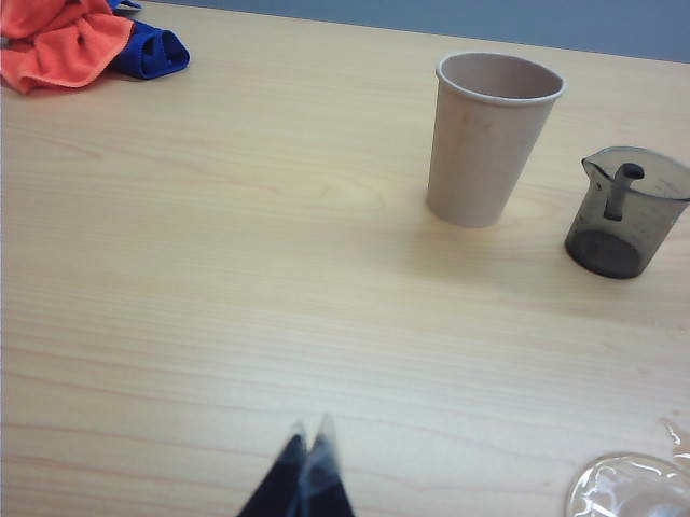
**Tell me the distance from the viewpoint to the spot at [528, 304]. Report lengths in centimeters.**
~28.0 centimeters

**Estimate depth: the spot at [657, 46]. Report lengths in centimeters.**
~62.0 centimeters

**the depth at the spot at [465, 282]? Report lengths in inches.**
~11.4 inches

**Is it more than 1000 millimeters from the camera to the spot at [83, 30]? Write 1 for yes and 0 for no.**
0

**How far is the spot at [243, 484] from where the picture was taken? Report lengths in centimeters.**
~19.3 centimeters

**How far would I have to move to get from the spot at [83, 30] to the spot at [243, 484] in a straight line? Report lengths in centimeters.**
~44.4 centimeters

